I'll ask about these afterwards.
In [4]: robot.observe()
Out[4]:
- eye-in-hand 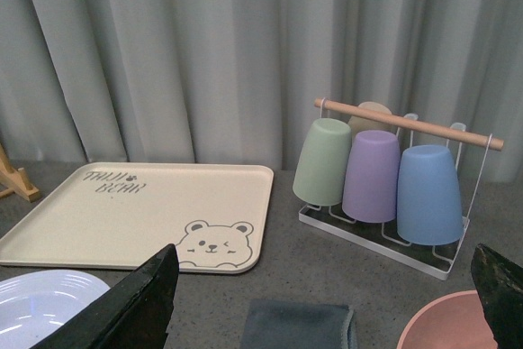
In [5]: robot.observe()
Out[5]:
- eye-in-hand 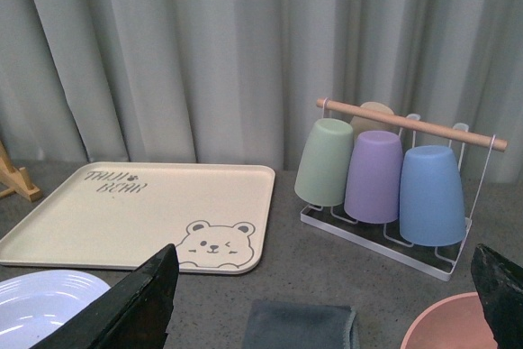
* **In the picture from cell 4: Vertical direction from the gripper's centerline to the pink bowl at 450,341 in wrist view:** Down
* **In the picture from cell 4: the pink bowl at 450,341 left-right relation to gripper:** Right
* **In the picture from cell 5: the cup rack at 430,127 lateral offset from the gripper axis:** Right: 17 centimetres
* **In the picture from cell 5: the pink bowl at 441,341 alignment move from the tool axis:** Right: 13 centimetres, then down: 22 centimetres
